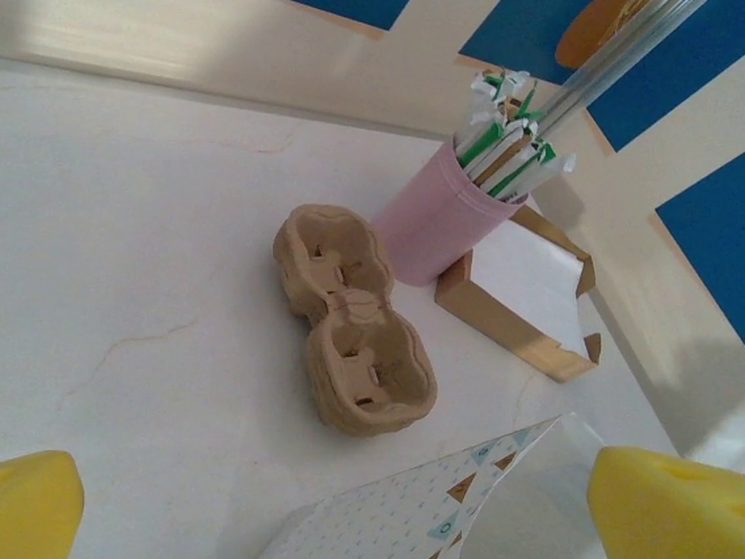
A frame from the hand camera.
Does the brown pulp cup carrier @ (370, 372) appear on the left or right relative to the tool tip? Right.
Find the distance between the brown pulp cup carrier and the camera. Around 0.474m.
